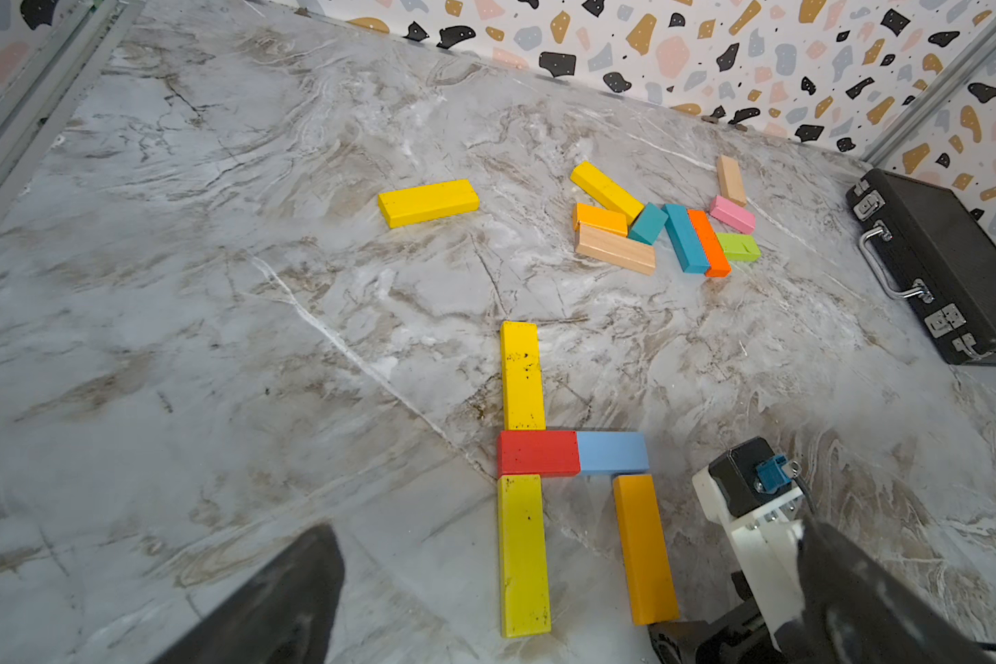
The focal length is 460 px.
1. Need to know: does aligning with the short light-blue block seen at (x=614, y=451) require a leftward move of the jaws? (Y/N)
N.
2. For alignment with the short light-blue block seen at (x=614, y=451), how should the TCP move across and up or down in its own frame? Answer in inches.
Right: 1.5 inches and down: 7.3 inches.
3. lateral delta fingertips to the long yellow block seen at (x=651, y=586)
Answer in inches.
Right: 2.3 inches.
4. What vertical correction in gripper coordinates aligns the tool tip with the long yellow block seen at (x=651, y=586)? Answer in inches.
Down: 9.0 inches.
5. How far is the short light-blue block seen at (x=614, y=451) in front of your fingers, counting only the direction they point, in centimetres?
20.6 centimetres.
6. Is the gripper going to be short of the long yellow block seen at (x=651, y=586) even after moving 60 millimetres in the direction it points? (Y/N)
Y.
